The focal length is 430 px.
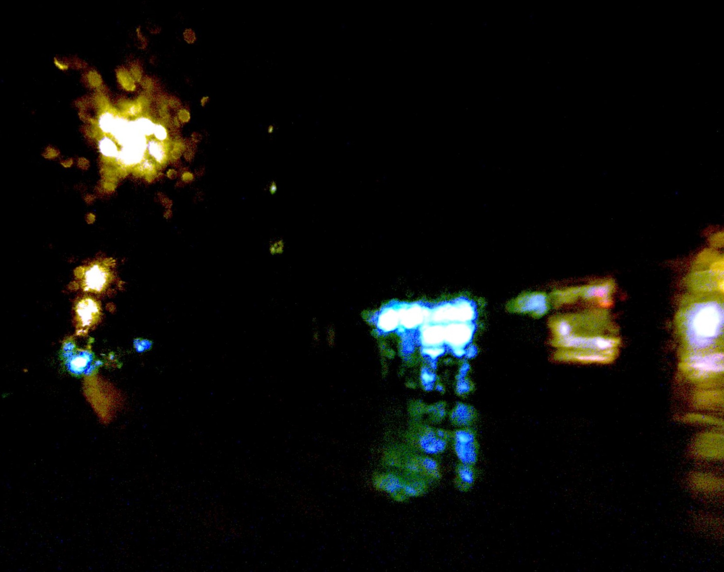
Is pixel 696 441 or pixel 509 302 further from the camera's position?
pixel 509 302

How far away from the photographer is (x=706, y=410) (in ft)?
29.8

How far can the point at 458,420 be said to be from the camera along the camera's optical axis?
404 inches

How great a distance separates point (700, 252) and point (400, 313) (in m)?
7.80

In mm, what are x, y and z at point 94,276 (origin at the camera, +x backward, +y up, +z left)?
(-35482, 924, 23094)

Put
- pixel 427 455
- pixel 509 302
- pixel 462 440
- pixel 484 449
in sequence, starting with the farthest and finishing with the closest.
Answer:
pixel 509 302 > pixel 462 440 > pixel 484 449 > pixel 427 455

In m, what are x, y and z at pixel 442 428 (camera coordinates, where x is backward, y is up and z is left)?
(-9.20, -3.12, -1.76)

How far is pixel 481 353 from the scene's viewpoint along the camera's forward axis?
12.3 metres

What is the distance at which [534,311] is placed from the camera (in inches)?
523

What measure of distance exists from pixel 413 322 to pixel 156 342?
164 ft

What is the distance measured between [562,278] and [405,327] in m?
5.75

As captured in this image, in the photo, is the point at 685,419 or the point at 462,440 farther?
the point at 685,419

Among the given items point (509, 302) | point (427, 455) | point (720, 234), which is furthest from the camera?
point (509, 302)

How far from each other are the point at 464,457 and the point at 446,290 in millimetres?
7704

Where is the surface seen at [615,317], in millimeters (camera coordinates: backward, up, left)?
(-9739, -741, -5320)

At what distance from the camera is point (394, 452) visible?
273 inches

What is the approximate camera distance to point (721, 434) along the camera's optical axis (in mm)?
8067

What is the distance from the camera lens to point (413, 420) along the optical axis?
1020cm

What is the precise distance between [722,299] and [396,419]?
6.82 m

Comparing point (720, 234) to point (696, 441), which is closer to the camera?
point (696, 441)

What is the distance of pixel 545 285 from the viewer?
9.93 m

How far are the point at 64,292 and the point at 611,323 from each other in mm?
12316

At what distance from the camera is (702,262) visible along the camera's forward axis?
7.78m
